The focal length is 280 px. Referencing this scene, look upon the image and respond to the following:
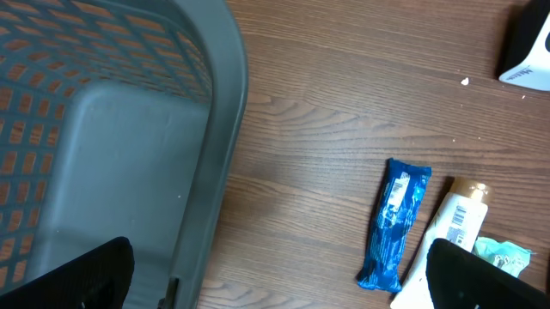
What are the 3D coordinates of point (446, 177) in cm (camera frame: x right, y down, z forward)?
(25.2, 3.2, 41.1)

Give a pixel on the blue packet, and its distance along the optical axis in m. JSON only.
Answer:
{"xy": [395, 224], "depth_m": 0.379}

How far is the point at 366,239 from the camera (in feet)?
1.350

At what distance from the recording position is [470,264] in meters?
0.072

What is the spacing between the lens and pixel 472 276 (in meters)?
0.070

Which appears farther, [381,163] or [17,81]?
[381,163]

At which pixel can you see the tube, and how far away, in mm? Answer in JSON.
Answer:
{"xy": [455, 218], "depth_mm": 371}

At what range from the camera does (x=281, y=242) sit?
41.3 cm

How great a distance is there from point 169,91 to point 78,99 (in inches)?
5.21

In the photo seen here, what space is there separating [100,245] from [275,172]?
27.0 cm

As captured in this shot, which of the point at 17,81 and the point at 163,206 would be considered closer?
the point at 17,81

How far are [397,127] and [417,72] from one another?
8.8cm

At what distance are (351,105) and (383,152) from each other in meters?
0.084

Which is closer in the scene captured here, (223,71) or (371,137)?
(223,71)

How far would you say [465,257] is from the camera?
7.5cm

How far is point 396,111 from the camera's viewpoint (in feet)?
1.355

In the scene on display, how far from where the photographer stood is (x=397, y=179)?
38.5cm

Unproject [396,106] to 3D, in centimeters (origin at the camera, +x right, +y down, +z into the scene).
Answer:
(17.9, -7.2, 41.3)

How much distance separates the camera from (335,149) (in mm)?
413
